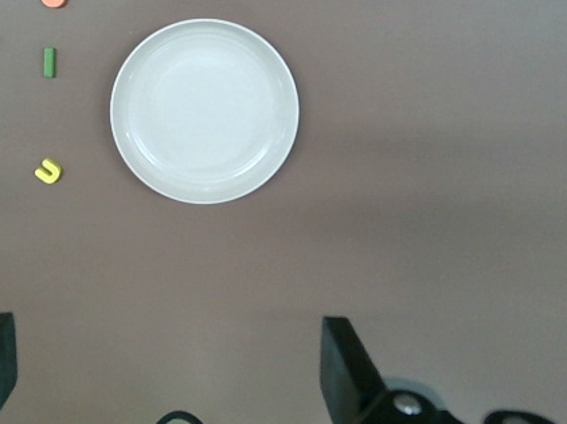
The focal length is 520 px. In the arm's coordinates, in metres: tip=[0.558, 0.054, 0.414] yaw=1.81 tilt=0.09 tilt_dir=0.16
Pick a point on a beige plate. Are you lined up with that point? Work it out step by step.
Beige plate: at (204, 112)
Spot straight below the gripper: (196, 114)
Gap right in the image: about 0.009 m
Gap up in the image: about 0.003 m
Image right, in the arm's axes = (cos(yaw), sin(yaw)) = (cos(1.81), sin(1.81)) = (-0.237, 0.972)
Image up, in the arm's axes = (-sin(yaw), cos(yaw)) = (-0.972, -0.237)
Move = gap right * image right + gap up * image up = 0.009 * (-0.237, 0.972) + 0.003 * (-0.972, -0.237) = (-0.005, 0.008) m
New position = tip + move = (0.558, 0.054) + (-0.005, 0.008) = (0.553, 0.062) m
Distance to move = sqrt((-0.005)^2 + 0.008^2) = 0.009 m
Lined up (within 0.02 m)? 0.009 < 0.02, so yes
